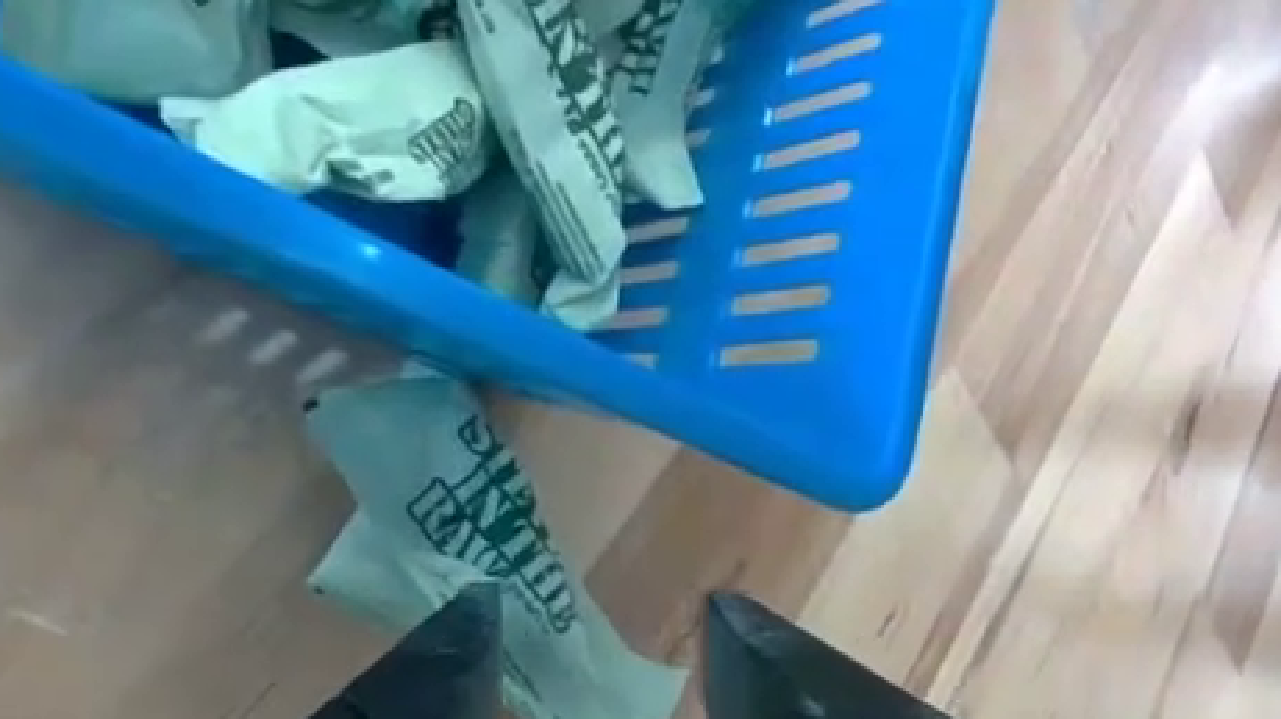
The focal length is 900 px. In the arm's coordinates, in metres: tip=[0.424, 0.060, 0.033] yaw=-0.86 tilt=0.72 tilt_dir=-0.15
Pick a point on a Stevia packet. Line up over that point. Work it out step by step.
Stevia packet: pixel (482, 539)
Where the gripper would land: (514, 626)
Offset right in the image ≈ -0.004 m
Offset up in the image ≈ 0.012 m
Image right, in the arm's axes = (cos(yaw), sin(yaw)) = (cos(-0.86), sin(-0.86)) = (0.652, -0.758)
Image up, in the arm's axes = (-sin(yaw), cos(yaw)) = (0.758, 0.652)
Move = offset right × image right + offset up × image up = -0.004 × (0.652, -0.758) + 0.012 × (0.758, 0.652) = (0.006, 0.011) m
Goal = tip + move = (0.424, 0.060) + (0.006, 0.011) = (0.430, 0.071) m
Distance to move = √(0.006² + 0.011²) = 0.013 m
Lined up already (within 0.02 m)? 0.013 < 0.02, so yes
